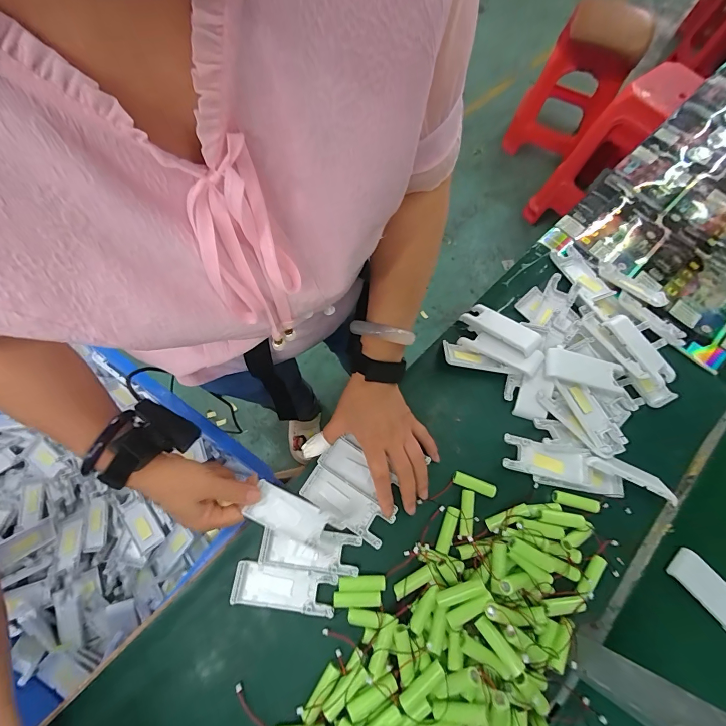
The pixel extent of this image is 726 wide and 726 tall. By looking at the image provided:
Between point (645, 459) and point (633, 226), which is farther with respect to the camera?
point (633, 226)

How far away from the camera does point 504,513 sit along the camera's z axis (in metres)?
0.399

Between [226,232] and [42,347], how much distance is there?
9.23 inches

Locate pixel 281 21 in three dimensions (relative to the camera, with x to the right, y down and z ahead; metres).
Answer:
(-0.035, -0.149, 0.157)

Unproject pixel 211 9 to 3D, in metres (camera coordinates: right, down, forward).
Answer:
(-0.062, -0.144, 0.146)

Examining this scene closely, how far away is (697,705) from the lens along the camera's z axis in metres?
0.242

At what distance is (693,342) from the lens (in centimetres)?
51.5

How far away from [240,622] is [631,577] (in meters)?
0.425

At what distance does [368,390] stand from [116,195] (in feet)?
0.903

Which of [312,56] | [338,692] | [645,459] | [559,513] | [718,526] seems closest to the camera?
[312,56]

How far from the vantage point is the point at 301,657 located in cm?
35.8

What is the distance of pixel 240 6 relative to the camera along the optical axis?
0.496 ft

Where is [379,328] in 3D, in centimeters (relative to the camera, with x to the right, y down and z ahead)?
(1.7, -3.6, 38.2)

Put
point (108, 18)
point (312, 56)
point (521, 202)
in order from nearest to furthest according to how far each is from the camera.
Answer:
point (108, 18) < point (312, 56) < point (521, 202)

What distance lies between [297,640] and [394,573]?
0.116m

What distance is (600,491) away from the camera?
1.403 ft

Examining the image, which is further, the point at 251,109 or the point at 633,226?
the point at 633,226

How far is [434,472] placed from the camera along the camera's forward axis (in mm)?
431

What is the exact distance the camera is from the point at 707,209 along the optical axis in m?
0.622

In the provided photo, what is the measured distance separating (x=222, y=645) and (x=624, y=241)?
78.3 centimetres

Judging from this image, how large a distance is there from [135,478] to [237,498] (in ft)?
0.315

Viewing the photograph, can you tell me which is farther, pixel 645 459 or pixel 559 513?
pixel 645 459

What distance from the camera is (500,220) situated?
5.359 feet
